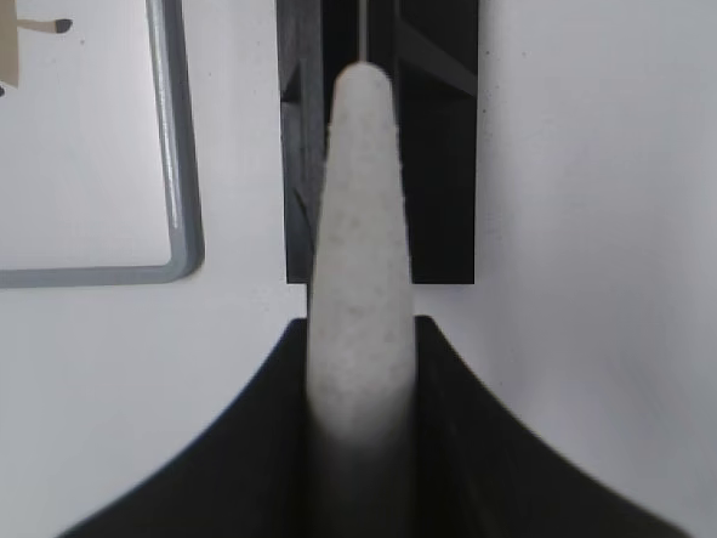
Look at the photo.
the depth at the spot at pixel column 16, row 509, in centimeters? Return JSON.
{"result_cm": 29.0}

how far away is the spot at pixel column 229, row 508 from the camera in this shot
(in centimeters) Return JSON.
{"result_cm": 6.4}

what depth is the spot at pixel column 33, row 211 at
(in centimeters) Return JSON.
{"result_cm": 25.3}

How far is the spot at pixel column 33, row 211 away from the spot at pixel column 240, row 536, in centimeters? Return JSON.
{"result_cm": 23.6}

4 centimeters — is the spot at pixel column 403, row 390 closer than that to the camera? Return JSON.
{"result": false}

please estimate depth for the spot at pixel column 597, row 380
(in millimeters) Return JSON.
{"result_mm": 252}

